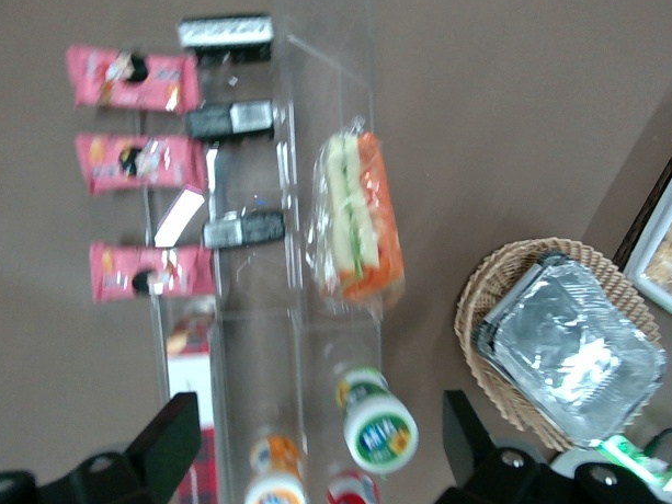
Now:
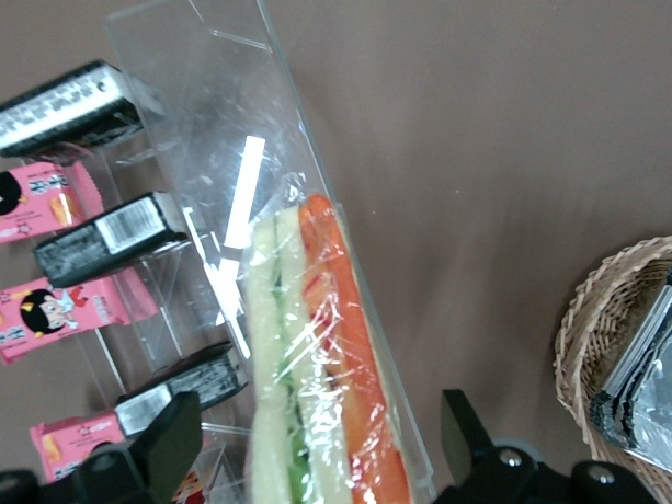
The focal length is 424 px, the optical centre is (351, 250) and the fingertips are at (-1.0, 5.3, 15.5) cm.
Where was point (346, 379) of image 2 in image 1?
[379, 216]
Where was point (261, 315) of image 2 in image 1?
[335, 181]
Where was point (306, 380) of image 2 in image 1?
[359, 211]
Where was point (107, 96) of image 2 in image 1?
[262, 36]
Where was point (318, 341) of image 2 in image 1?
[365, 199]
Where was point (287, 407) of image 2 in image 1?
[349, 219]
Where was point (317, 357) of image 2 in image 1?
[365, 204]
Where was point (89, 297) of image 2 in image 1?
[172, 163]
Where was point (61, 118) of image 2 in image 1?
[232, 39]
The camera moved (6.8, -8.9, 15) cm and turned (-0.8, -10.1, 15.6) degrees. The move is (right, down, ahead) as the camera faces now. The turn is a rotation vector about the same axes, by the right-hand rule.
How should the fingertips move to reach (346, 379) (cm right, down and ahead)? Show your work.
In image 1: (379, 216)
Lens distortion: small
Without the rotation = (379, 216) rotated by (0.8, 10.1, -15.6) degrees = (443, 192)
Parallax in y = 192 - 379 = -187 px
Pixels from centre = 192 - 250 = -58 px
Depth = (focal length × move down - pixels from centre × move ahead) / parallax = (424 × (-8.9) - (-58) × 15) / (-187) = (-3773.6 - (-870)) / (-187) = -2903.6 / (-187) = 15.5 cm
Right of the camera = (x - centre x) × depth / focal length = (346 - 351) × 15.5 / 424 = -0.2 cm
Down from the camera = (y - centre y) × depth / focal length = (379 - 250) × 15.5 / 424 = 4.7 cm
From the fingertips = (right, down, depth) - fingertips = (-0.2, 4.7, 15.5) - (-1.0, 5.3, 15.5) = (0.8, -0.6, 0.0) cm
Between the fingers? yes
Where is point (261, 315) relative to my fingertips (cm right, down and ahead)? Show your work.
In image 1: (335, 181)
Lens distortion: small
Without the rotation = (335, 181) rotated by (0.8, 10.1, -15.6) degrees = (390, 171)
Parallax in y = 171 - 315 = -144 px
Pixels from centre = 171 - 250 = -79 px
Depth = (focal length × move down - pixels from centre × move ahead) / parallax = (424 × (-8.9) - (-79) × 15) / (-144) = (-3773.6 - (-1185)) / (-144) = -2588.6 / (-144) = 18.0 cm
Right of the camera = (x - centre x) × depth / focal length = (261 - 351) × 18.0 / 424 = -3.8 cm
Down from the camera = (y - centre y) × depth / focal length = (315 - 250) × 18.0 / 424 = 2.8 cm
From the fingertips = (right, down, depth) - fingertips = (-3.8, 2.8, 18.0) - (-1.0, 5.3, 15.5) = (-2.8, -2.5, 2.5) cm
Between the fingers? no
